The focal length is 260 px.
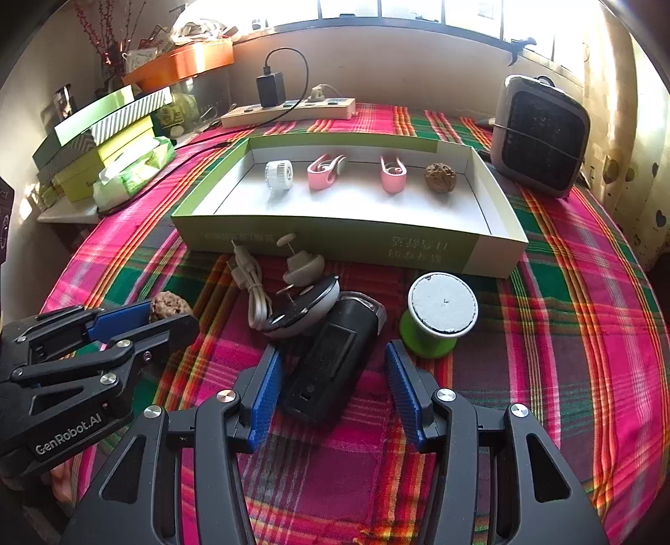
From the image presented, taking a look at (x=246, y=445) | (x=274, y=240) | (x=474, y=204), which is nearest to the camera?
(x=246, y=445)

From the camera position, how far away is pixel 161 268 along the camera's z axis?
176mm

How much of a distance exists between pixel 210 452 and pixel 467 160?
293mm

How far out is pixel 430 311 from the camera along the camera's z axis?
105 mm

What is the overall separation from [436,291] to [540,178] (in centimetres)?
24.3

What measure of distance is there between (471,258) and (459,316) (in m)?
0.055

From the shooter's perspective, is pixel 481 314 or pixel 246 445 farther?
pixel 481 314

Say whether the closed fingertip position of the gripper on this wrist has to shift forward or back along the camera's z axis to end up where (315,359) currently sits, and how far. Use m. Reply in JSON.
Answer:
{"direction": "back", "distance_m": 0.023}

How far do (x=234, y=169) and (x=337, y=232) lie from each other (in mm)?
157

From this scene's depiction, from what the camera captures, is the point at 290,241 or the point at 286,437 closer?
the point at 286,437

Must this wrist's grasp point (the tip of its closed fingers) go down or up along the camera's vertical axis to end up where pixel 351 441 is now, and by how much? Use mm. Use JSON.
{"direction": "down", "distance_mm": 36}

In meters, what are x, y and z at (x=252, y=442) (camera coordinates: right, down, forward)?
(-0.024, 0.048, 0.063)

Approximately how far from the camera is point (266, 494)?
8.4cm

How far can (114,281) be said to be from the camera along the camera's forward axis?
172 millimetres

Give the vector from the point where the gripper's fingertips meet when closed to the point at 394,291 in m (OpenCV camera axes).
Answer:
(0.035, -0.030, 0.021)

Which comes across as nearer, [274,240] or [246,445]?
[246,445]

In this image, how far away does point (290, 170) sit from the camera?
219 millimetres

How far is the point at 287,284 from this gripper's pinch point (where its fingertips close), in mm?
51

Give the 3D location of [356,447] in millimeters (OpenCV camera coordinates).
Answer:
(11, 74, 98)

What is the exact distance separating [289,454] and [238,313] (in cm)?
8.5

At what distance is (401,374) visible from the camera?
0.090 m

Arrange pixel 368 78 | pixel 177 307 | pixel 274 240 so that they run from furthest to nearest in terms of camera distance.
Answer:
pixel 368 78, pixel 274 240, pixel 177 307

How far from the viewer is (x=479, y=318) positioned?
0.440ft

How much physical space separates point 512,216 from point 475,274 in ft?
0.162

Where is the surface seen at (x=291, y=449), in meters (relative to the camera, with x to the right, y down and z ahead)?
(-0.019, 0.077, 0.099)

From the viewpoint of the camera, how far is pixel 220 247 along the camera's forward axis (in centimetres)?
17.2

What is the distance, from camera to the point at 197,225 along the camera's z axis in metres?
0.158
